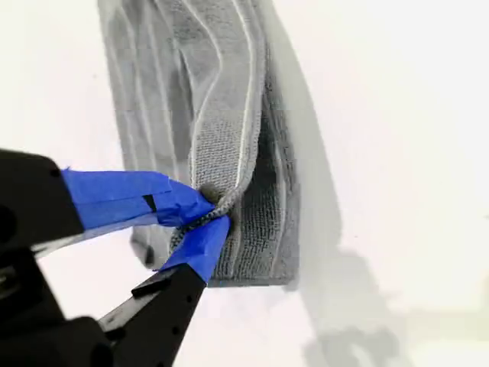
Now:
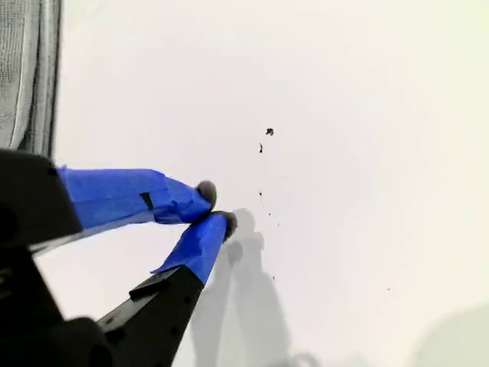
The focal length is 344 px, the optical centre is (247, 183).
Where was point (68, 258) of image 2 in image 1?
[232, 311]
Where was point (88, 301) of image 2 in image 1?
[268, 349]
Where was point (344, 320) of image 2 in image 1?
out of view
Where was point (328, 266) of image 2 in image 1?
out of view
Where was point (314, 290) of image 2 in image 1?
out of view
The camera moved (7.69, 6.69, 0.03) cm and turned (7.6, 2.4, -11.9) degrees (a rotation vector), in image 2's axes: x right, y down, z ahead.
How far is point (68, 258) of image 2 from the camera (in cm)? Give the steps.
In image 1: (232, 311)
Lens distortion: small
Without the rotation = (232, 311) rotated by (-7.6, -2.4, 11.9) degrees = (184, 358)
Disparity in x = 184 - 68 = 116 px
Pixels from centre = 184 - 247 = -63 px
Depth = (focal length * move right - pixels from centre * move ahead) / disparity = (344 * 7.69 - (-63) * 0.03) / 116 = (2645.36 - (-1.89)) / 116 = 2647.25 / 116 = 22.8 cm
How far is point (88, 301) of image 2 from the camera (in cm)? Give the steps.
In image 1: (268, 349)
Lens distortion: small
Without the rotation = (268, 349) rotated by (-7.6, -2.4, 11.9) degrees = (212, 409)
Disparity in x = 212 - 88 = 124 px
Pixels from centre = 212 - 247 = -35 px
Depth = (focal length * move right - pixels from centre * move ahead) / disparity = (344 * 7.69 - (-35) * 0.03) / 124 = (2645.36 - (-1.05)) / 124 = 2646.41 / 124 = 21.3 cm
